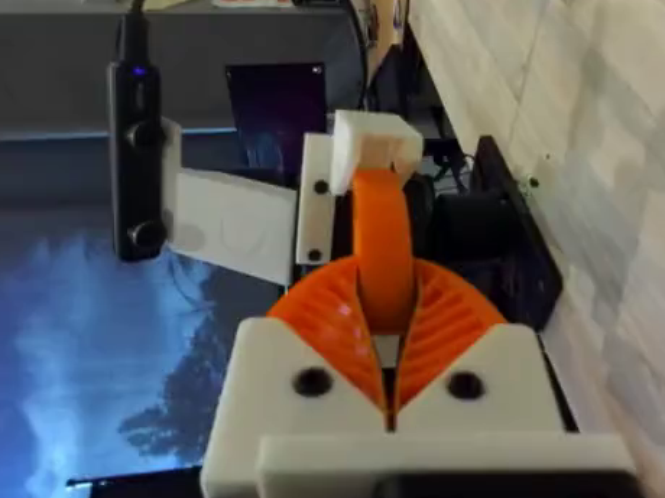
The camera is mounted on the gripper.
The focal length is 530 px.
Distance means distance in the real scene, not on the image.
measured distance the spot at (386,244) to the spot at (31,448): 2.5 metres
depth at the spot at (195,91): 3.5 metres
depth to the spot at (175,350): 2.6 metres
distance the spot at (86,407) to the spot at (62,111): 1.9 metres
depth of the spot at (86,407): 2.3 metres
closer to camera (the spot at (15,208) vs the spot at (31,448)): the spot at (31,448)
